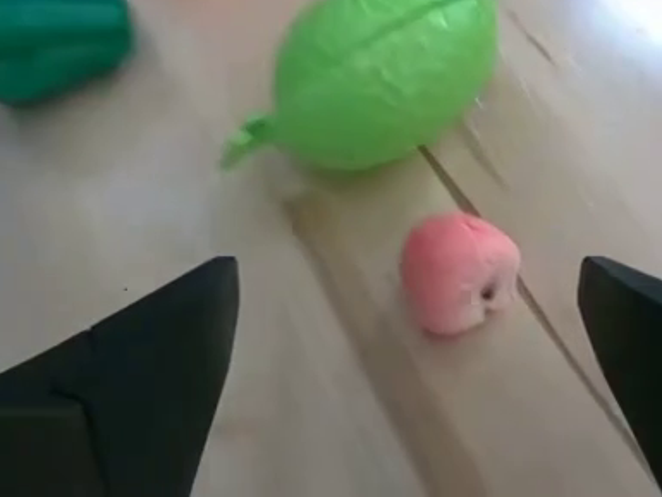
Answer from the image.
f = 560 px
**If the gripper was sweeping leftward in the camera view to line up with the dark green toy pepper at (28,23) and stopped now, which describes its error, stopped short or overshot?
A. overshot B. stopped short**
B. stopped short

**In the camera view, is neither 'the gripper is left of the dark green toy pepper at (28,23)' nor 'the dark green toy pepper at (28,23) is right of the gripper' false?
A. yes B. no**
B. no

